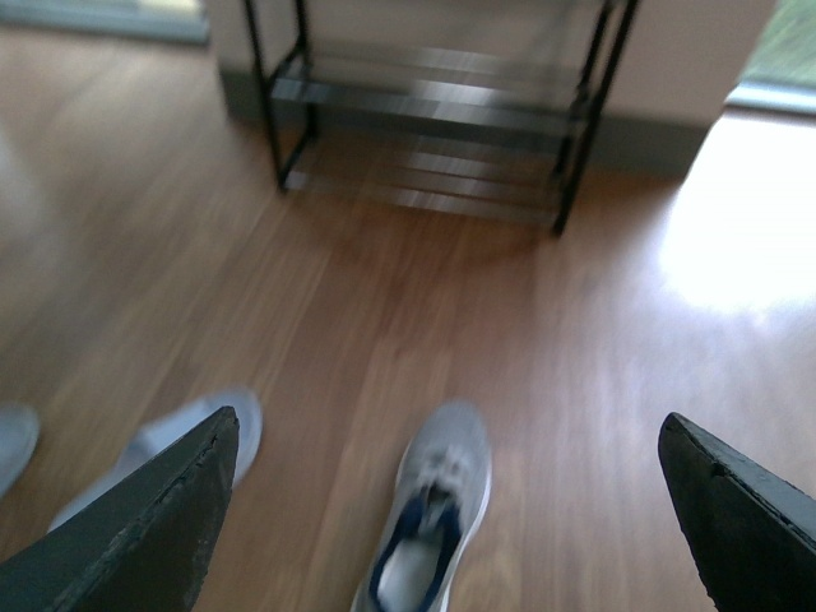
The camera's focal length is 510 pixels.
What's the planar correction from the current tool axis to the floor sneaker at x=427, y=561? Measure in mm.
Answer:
9 millimetres right, 347 millimetres down
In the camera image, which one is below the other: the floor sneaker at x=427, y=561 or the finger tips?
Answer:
the floor sneaker at x=427, y=561
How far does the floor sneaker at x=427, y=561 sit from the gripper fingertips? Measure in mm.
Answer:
401 millimetres
